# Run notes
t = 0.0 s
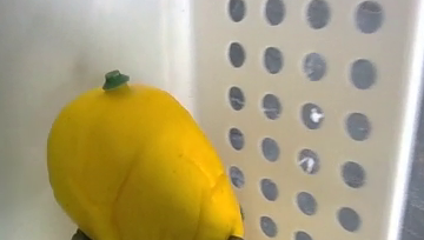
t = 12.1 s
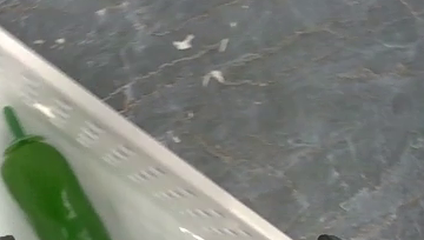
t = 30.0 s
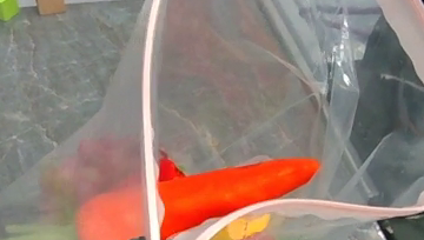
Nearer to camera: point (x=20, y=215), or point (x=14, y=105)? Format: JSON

{"value": "point (x=20, y=215)"}

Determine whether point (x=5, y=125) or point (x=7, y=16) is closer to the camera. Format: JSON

{"value": "point (x=5, y=125)"}

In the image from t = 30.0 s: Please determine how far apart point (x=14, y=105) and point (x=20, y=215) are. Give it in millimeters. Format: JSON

{"value_mm": 138}

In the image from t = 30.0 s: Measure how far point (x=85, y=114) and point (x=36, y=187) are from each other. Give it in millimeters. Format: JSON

{"value_mm": 104}

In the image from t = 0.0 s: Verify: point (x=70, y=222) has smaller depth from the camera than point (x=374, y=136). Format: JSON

{"value": false}

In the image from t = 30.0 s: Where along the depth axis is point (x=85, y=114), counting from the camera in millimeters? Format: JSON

{"value_mm": 490}

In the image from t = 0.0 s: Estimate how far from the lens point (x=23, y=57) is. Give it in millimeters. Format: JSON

{"value_mm": 147}

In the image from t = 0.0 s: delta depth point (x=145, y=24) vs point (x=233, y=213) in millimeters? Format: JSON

{"value_mm": 37}

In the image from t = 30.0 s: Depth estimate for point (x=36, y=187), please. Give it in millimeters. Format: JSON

{"value_mm": 409}

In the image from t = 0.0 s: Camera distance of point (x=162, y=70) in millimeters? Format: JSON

{"value_mm": 181}

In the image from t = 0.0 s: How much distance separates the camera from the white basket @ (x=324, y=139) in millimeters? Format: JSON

{"value_mm": 157}

